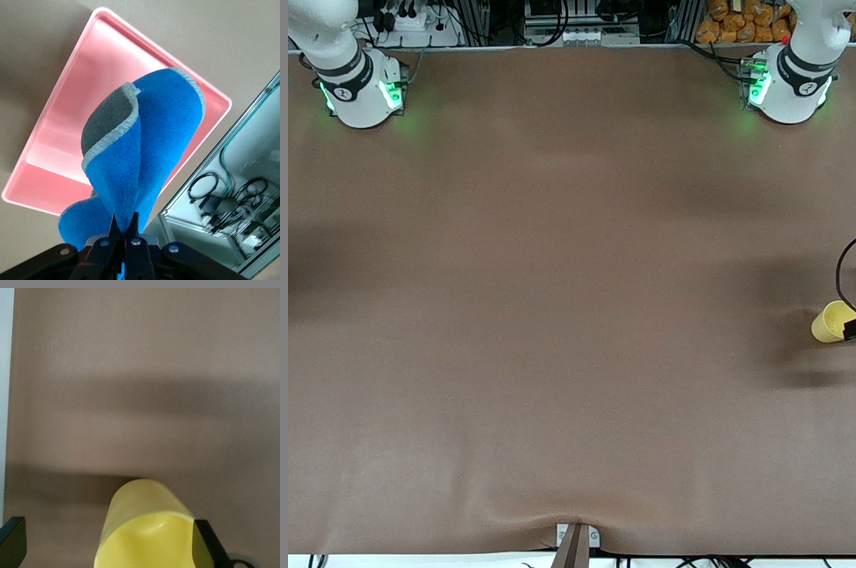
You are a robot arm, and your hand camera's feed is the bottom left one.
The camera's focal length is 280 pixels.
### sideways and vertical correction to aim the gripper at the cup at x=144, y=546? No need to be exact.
2 cm right; 5 cm down

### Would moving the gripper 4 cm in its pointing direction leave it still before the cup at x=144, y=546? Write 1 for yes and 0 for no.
1

